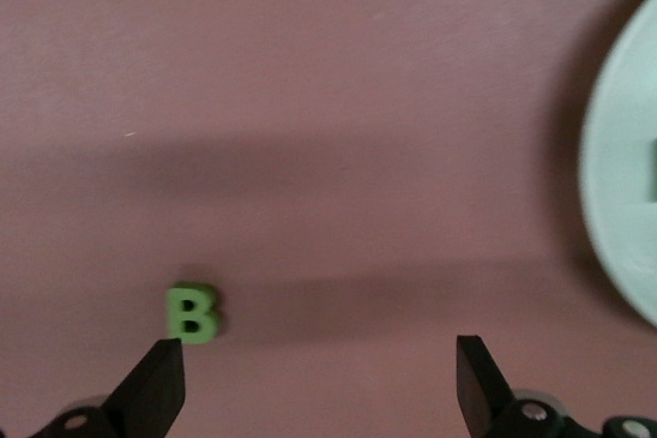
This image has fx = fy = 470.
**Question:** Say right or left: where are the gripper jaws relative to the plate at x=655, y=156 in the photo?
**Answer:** left

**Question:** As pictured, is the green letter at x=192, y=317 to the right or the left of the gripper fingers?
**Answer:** left

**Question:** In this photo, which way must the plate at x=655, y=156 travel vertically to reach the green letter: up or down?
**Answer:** down

